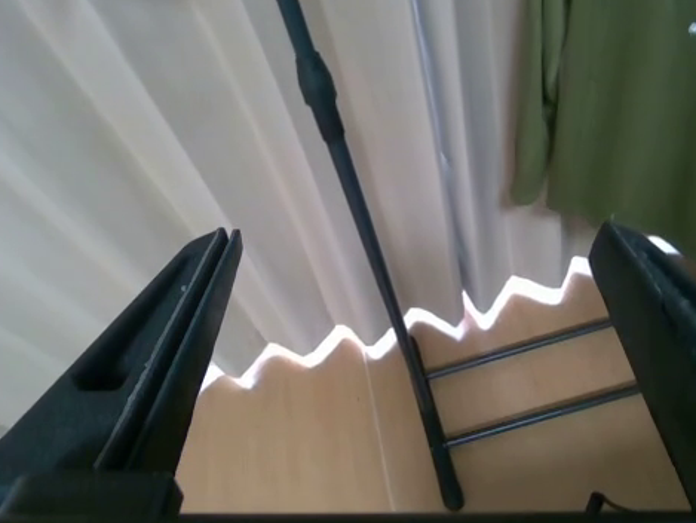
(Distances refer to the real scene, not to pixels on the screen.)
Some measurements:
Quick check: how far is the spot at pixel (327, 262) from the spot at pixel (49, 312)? Approximately 54.7 centimetres.
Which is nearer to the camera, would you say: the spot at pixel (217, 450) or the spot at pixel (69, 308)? The spot at pixel (69, 308).
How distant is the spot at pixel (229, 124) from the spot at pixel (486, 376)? Approximately 80.3 centimetres.
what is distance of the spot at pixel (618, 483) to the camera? Approximately 91.0 centimetres.
